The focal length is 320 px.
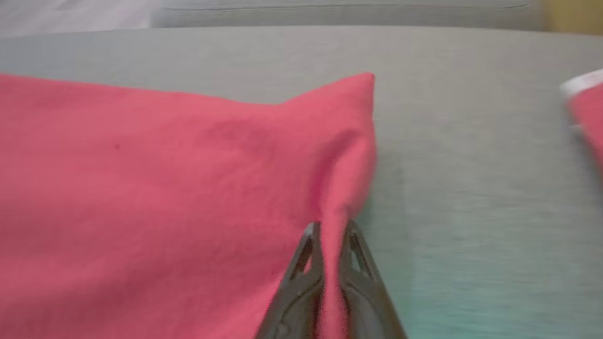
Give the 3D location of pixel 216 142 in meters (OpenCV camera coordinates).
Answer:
(-0.037, -0.012, 0.150)

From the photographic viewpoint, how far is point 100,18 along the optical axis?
144.3 cm

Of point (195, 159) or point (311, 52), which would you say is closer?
point (195, 159)

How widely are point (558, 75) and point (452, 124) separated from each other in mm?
106

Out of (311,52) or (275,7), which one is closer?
(311,52)

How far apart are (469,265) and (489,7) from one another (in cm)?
41.6

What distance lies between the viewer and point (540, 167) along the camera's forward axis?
0.151 m

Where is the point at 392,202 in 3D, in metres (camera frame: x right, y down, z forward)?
(0.041, 0.015, 0.142)

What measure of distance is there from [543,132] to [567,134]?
0.044 feet

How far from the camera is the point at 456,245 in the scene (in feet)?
0.409

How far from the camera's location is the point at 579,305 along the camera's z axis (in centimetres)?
10.4

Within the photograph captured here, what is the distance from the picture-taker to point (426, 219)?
0.134 metres

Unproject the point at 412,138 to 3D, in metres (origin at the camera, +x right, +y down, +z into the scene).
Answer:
(0.059, -0.017, 0.172)

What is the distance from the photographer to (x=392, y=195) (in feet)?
0.474

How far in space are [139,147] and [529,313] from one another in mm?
178

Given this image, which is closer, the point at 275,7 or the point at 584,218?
the point at 584,218

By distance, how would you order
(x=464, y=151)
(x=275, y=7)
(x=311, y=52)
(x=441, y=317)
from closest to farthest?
(x=441, y=317) < (x=464, y=151) < (x=311, y=52) < (x=275, y=7)

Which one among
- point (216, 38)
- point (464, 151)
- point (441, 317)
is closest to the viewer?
point (441, 317)

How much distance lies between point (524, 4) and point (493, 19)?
6.3cm

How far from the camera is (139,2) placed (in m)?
1.544

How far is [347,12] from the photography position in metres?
0.425

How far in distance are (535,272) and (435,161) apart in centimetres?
6.6

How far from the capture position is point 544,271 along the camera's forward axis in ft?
0.374
